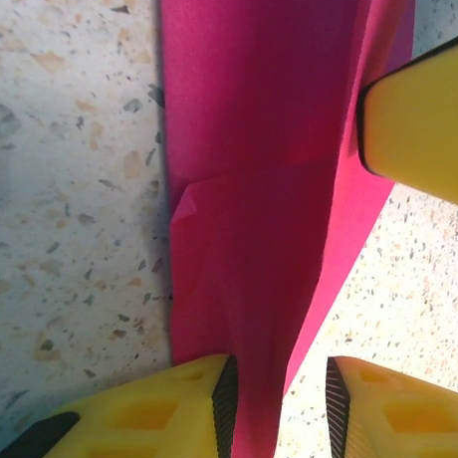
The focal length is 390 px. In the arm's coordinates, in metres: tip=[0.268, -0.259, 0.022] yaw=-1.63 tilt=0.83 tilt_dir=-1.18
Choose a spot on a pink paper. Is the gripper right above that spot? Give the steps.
Pink paper: at (275, 201)
Where the gripper would land: (264, 364)
Error right in the picture ≈ 0.002 m
Error up in the picture ≈ 0.041 m
Picture right, in the arm's axes = (cos(yaw), sin(yaw)) = (cos(-1.63), sin(-1.63)) = (-0.059, -0.998)
Picture up, in the arm's axes = (-sin(yaw), cos(yaw)) = (0.998, -0.059)
Move = error right × picture right + error up × picture up = 0.002 × (-0.059, -0.998) + 0.041 × (0.998, -0.059) = (0.041, -0.004) m
Target = tip + move = (0.268, -0.259) + (0.041, -0.004) = (0.309, -0.263) m
Length of the move = √(0.041² + (-0.004)²) = 0.041 m
Lined up (within 0.02 m)? 0.041 ≥ 0.02, so no
